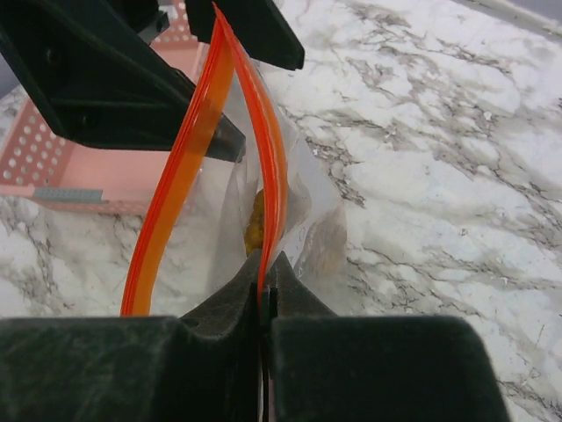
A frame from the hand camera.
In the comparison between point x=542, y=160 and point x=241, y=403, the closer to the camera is point x=241, y=403.
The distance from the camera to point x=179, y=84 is 5.3 inches.
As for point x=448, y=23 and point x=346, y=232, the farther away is point x=448, y=23.
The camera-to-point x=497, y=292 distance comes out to 12.9 inches.
